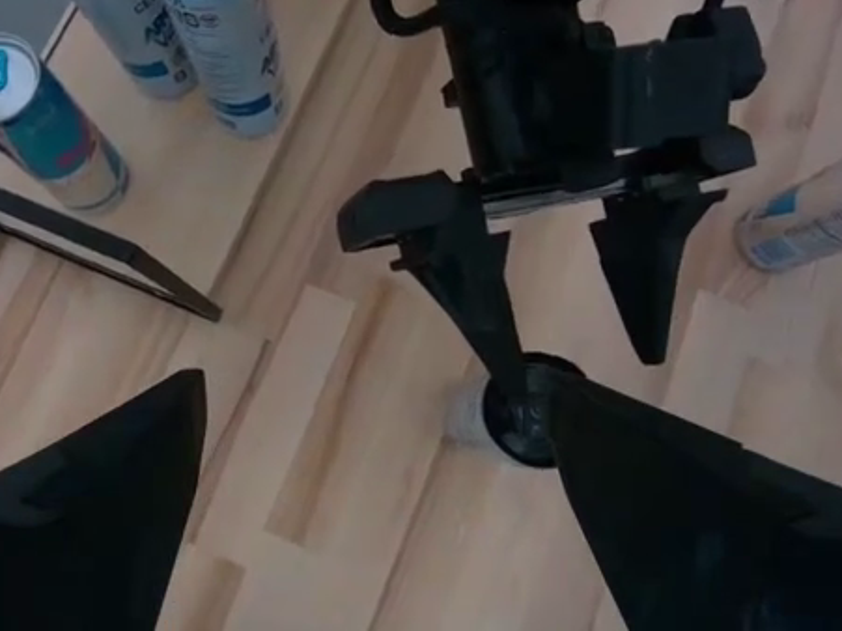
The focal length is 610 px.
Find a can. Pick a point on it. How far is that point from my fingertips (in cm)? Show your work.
Where the fingertips would meet: pixel (392, 407), depth ≈ 11.0 cm
Can: pixel (6, 98), depth ≈ 30.6 cm
Forward = object depth − fingertip depth = 30.6 − 11.0 = 19.6 cm
Right of the fingertips ≈ -17.8 cm
Down from the fingertips ≈ -12.3 cm
Total distance = √(forward² + right² + down²) = √(19.6² + (-17.8)² + (-12.3)²) = 29.2 cm
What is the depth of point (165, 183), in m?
0.432
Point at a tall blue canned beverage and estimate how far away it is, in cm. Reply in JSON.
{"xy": [243, 107], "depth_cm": 39.7}
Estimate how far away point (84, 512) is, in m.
0.062
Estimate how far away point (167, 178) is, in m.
0.433
